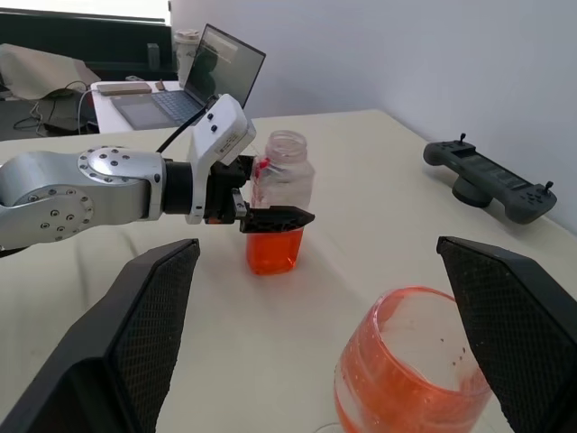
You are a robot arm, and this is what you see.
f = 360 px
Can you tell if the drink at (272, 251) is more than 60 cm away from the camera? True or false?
false
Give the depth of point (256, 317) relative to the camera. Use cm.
35.0 cm
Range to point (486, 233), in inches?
20.4 in
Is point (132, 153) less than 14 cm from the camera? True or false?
false
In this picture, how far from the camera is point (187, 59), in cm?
111.8 cm
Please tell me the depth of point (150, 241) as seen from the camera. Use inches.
16.1 in
